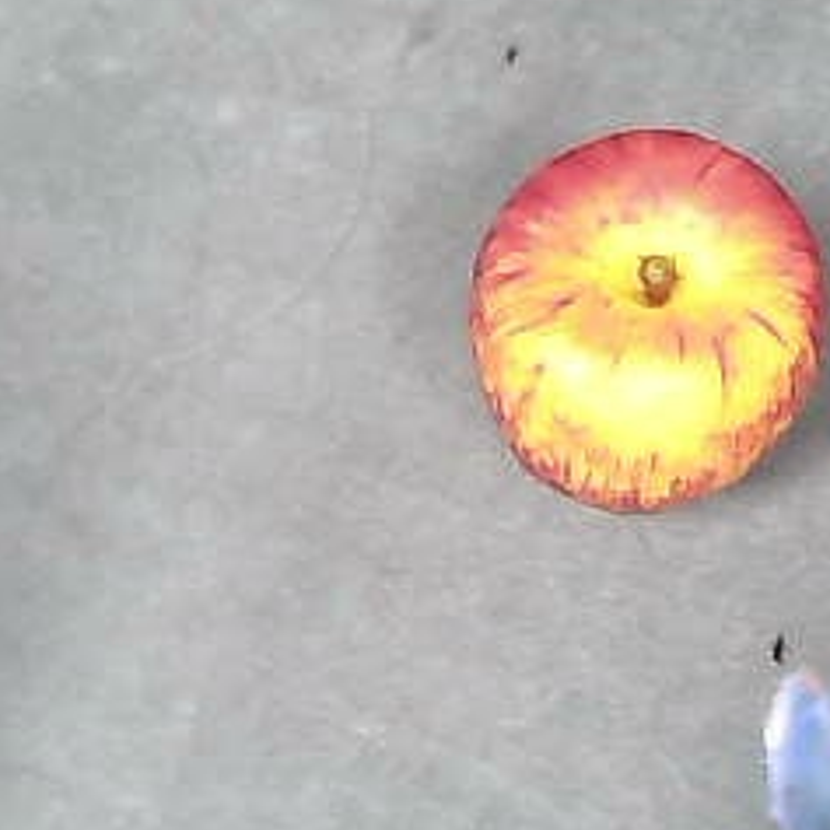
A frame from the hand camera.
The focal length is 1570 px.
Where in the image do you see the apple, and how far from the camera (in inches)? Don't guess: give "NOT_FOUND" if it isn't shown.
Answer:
(x=646, y=313), 11.7in
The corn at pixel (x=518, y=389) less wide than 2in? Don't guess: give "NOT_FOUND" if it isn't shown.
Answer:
NOT_FOUND
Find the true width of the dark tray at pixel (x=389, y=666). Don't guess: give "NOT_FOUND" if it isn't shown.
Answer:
NOT_FOUND
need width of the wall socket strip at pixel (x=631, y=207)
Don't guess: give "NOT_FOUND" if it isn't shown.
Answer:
NOT_FOUND
